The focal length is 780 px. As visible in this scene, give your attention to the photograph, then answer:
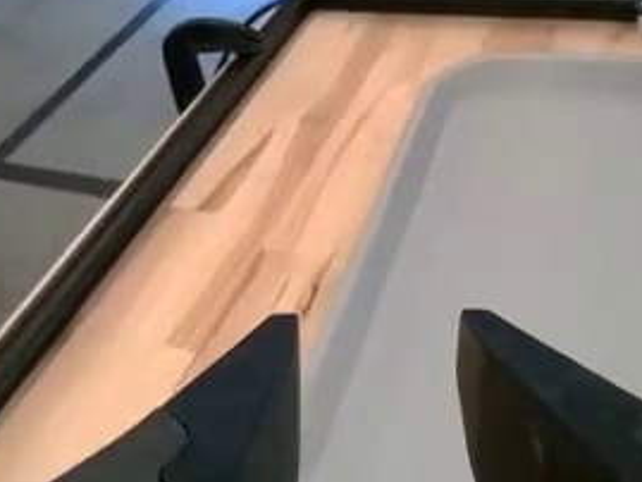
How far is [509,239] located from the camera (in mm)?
485

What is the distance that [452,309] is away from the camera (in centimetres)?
45.2

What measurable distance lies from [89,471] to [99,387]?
0.411 metres

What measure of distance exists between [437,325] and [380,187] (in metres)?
0.115

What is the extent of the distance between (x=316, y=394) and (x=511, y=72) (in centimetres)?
32.4

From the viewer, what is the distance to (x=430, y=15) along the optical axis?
714mm

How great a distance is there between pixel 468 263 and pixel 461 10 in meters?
0.324

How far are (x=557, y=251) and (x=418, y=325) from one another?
10.0 cm

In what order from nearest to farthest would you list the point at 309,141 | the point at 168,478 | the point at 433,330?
the point at 168,478 < the point at 433,330 < the point at 309,141

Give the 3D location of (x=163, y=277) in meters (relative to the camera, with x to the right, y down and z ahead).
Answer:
(-0.104, 0.024, 0.514)

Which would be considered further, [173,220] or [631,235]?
[173,220]

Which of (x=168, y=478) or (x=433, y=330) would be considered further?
(x=433, y=330)

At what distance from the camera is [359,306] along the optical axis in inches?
17.90

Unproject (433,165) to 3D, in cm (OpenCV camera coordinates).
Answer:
(7.9, -5.3, 54.8)

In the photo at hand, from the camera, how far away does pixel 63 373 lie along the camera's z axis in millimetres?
468

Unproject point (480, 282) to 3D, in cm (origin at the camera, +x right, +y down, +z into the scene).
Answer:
(9.5, 2.5, 46.2)

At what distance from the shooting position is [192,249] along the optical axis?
52.9 cm

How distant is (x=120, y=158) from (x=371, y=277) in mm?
1807

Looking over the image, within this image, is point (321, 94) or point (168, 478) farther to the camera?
point (321, 94)

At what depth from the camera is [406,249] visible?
1.618 ft

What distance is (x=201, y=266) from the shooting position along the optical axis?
1.690 feet

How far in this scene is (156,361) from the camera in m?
0.462

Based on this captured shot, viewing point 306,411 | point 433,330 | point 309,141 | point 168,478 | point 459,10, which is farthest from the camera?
point 459,10
